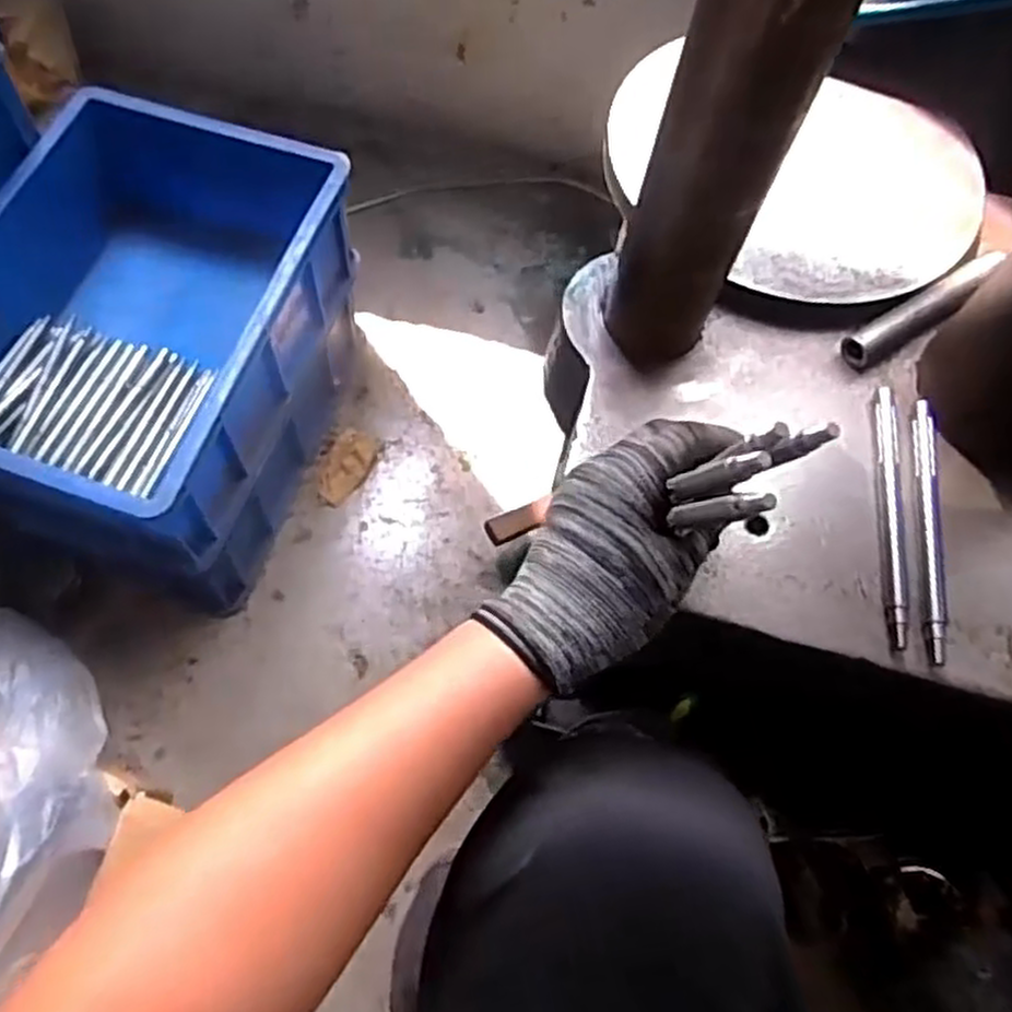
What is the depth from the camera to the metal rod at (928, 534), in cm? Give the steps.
Edge pixels: (921, 399), (938, 668)
Actual size across the line of sight ≈ 15.7 cm
Size in pixels = √((938 - 921)² + (668 - 399)²) = 270 px
Focal length ≈ 850 px
Distance from the camera = focal length · actual size / size in pixels = 850 · 15.7 / 270 = 49.4 cm
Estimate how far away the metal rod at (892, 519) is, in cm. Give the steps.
Edge pixels: (882, 387), (898, 653)
Actual size across the line of sight ≈ 15.7 cm
Size in pixels = √((898 - 882)² + (653 - 387)²) = 266 px
Distance from the camera = focal length · actual size / size in pixels = 850 · 15.7 / 266 = 50.2 cm
